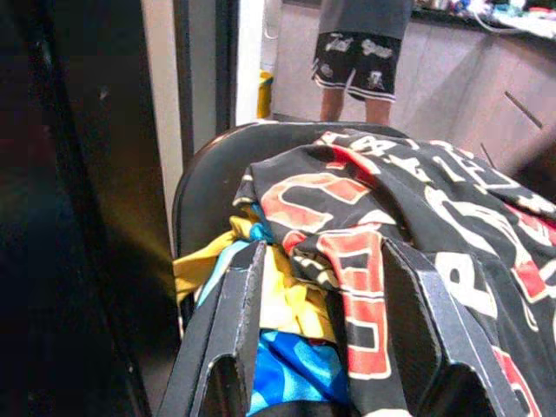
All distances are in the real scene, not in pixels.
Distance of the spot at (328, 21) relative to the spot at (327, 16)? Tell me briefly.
Looks like 1.4 cm.

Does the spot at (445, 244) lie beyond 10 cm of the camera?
Yep

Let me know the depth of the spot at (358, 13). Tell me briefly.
104.8 cm, roughly.

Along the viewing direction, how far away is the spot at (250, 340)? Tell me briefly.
Somewhere near 8.0 cm.

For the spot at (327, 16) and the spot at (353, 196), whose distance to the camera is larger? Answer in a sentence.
That would be the spot at (327, 16).

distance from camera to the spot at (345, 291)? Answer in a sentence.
It's roughly 18.2 cm from the lens.

